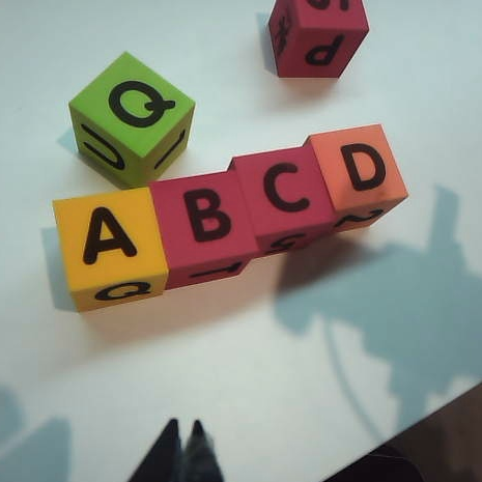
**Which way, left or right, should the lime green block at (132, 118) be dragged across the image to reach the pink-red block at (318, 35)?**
right

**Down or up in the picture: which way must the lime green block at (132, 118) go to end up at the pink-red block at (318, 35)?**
up

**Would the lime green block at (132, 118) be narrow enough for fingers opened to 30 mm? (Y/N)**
N.

